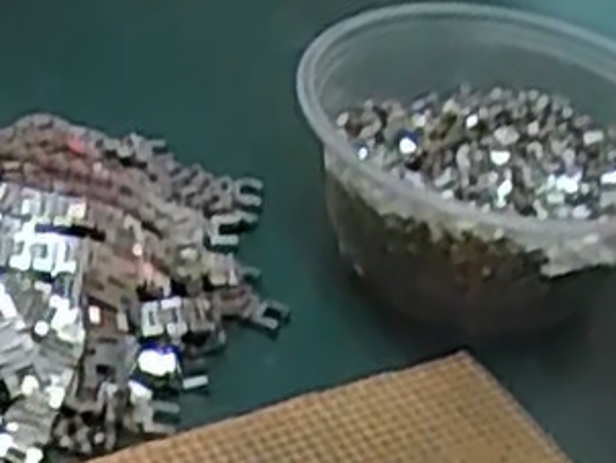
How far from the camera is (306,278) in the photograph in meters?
0.47

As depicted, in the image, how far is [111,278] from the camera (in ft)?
1.30

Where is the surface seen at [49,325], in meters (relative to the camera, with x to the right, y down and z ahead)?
(-0.076, 0.028, 0.388)

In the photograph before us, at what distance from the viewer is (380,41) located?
0.49 m

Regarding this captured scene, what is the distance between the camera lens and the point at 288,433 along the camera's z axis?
385 millimetres

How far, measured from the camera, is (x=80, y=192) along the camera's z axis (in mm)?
430

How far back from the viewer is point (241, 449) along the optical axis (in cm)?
37.7

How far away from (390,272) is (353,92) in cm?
7.9

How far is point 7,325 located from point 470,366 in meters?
0.14

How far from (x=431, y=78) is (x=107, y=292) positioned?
164mm

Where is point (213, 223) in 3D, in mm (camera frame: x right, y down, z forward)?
(-33, -3, 462)

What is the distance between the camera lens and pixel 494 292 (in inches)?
16.82

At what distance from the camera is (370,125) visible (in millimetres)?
485

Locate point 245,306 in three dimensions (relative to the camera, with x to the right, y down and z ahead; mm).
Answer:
(-21, 25, 439)

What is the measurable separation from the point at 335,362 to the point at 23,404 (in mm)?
115

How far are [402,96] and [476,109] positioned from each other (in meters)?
0.03

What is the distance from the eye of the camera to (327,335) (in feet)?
1.49

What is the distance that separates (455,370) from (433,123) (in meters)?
0.11
